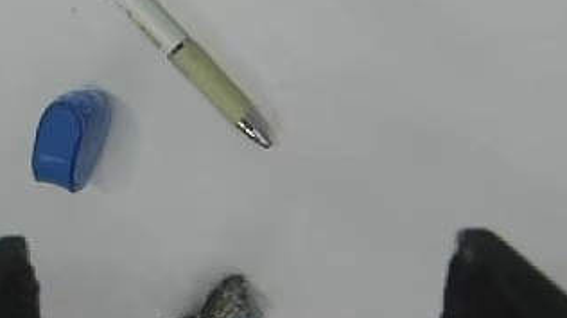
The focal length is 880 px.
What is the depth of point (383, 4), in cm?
35.3
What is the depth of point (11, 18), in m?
0.379
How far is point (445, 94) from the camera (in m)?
0.350
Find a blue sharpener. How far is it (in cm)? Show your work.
Pixel: (74, 124)
Endpoints: (54, 184), (85, 90)
Apparent size = √((85 − 54)² + (184 − 90)²) = 99 px
Actual size ≈ 3.9 cm
Depth = focal length × actual size ÷ apparent size = 880 × 3.9 ÷ 99 = 34.7 cm
